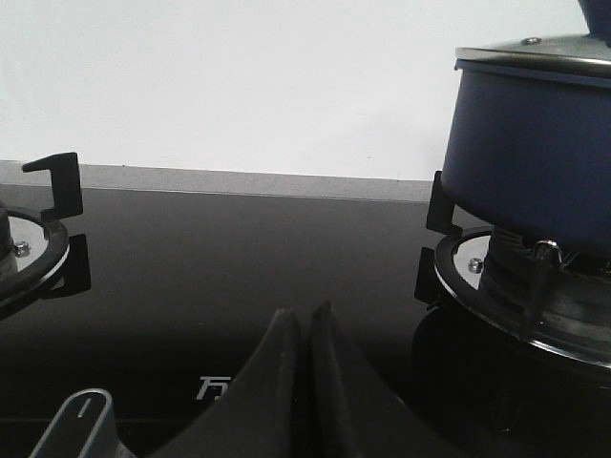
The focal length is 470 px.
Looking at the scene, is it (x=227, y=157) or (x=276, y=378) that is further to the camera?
(x=227, y=157)

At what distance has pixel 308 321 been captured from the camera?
11.31 inches

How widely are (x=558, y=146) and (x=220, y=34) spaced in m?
0.373

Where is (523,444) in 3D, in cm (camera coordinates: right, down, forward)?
(9.6, 10.3, 21.0)

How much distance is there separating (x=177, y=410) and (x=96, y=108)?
0.397 m

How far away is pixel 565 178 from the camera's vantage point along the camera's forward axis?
9.03 inches

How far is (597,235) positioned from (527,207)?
0.033 m

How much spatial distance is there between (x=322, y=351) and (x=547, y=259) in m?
0.192

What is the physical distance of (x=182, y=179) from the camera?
50.9 cm

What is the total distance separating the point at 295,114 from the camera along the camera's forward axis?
0.532 meters

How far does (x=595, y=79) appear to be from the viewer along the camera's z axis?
0.207m

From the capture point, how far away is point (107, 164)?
21.18 inches

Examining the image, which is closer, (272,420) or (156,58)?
(272,420)

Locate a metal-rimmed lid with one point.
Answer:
(535, 50)

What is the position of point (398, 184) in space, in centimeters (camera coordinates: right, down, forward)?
(10.7, -2.9, 54.6)

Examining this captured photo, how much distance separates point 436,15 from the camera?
1.665 ft

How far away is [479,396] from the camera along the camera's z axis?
235 millimetres

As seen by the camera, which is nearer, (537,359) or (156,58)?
(537,359)
